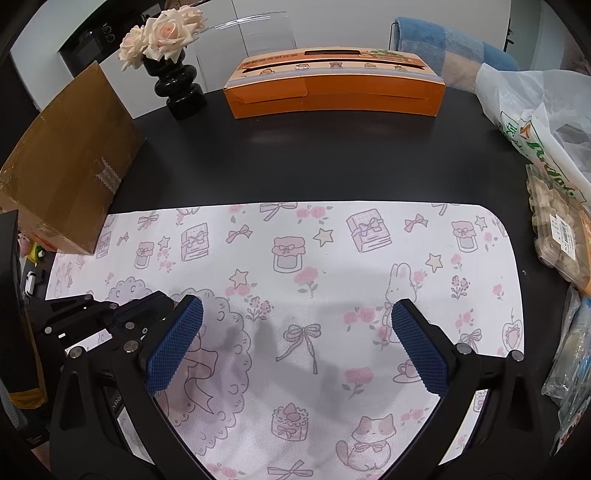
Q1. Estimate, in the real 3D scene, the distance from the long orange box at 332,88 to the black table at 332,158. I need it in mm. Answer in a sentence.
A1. That's roughly 117 mm.

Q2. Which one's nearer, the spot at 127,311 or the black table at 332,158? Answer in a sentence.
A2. The spot at 127,311 is closer to the camera.

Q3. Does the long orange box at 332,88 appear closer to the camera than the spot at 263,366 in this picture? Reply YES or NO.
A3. NO.

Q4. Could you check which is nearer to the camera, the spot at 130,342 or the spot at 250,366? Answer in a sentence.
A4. Pretty sure it's the spot at 130,342.

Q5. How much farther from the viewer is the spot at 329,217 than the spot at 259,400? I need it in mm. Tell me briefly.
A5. Just about 71 mm.

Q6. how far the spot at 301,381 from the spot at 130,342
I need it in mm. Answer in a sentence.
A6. The distance is about 142 mm.

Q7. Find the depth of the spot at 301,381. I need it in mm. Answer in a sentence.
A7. I'd estimate 159 mm.

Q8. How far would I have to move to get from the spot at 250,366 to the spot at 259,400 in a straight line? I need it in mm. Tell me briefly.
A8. Best guess: 33 mm.

